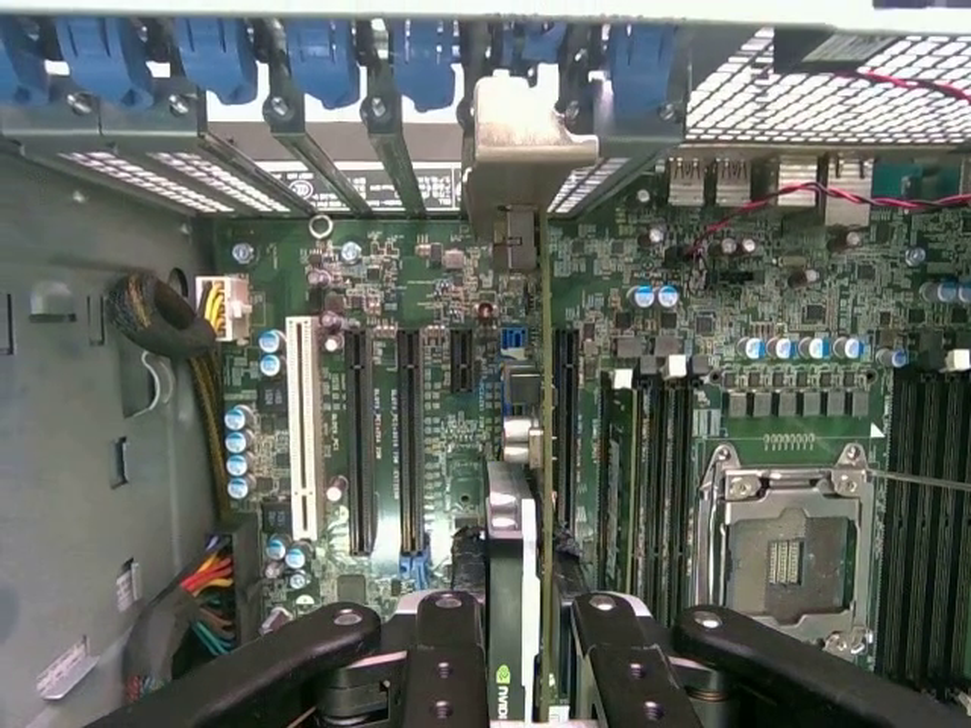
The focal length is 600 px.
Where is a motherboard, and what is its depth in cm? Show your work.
Location: (730, 363)
Endpoints: (226, 397), (959, 443)
Size in pixels = sqrt((959 - 226)**2 + (443 - 397)**2) = 734 px
True size ~ 30.3 cm
Distance = focal length * true size / size in pixels = 600 * 30.3 / 734 = 24.8 cm
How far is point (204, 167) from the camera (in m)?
0.15
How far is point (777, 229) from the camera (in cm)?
23.9
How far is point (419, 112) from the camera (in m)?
0.12
